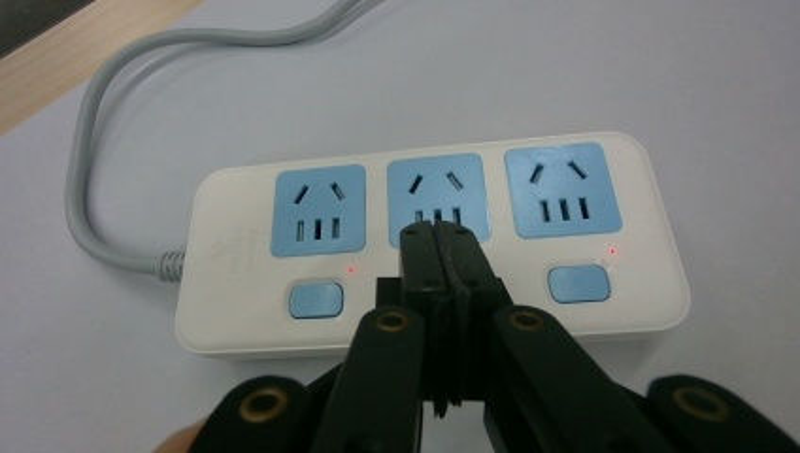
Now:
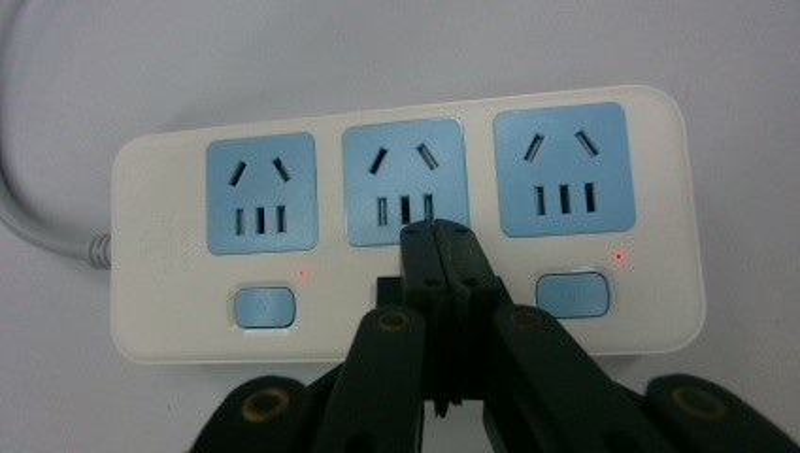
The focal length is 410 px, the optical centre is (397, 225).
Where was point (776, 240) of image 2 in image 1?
[743, 260]
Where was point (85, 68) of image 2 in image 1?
[171, 134]
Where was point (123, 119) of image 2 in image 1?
[196, 171]
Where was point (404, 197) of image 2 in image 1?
[437, 210]
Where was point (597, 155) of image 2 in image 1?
[585, 178]
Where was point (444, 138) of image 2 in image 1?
[467, 168]
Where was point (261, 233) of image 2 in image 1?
[317, 239]
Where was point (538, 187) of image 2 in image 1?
[543, 202]
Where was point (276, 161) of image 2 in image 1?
[333, 185]
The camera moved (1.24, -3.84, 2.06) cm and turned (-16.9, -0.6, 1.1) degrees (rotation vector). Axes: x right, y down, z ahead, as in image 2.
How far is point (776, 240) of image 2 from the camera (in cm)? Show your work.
Match in image 1: (743, 260)
Lens distortion: small
Corrected for the turn = (743, 260) rotated by (16.9, 0.6, -1.1) degrees = (757, 130)
Parallax in y = 130 - 240 = -110 px
Pixels from centre = 130 - 225 = -95 px
Depth = (focal length * move down - pixels from centre * move ahead) / parallax = (410 * (-3.84) - (-95) * 2.06) / (-110) = (-1574.4 - (-195.7)) / (-110) = -1378.7 / (-110) = 12.5 cm
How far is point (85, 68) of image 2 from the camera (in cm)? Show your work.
Match in image 1: (171, 134)
Lens distortion: small
Corrected for the turn = (171, 134) rotated by (16.9, 0.6, -1.1) degrees = (147, 0)
Parallax in y = 0 - 68 = -68 px
Pixels from centre = 0 - 225 = -225 px
Depth = (focal length * move down - pixels from centre * move ahead) / parallax = (410 * (-3.84) - (-225) * 2.06) / (-68) = (-1574.4 - (-463.5)) / (-68) = -1110.9 / (-68) = 16.3 cm
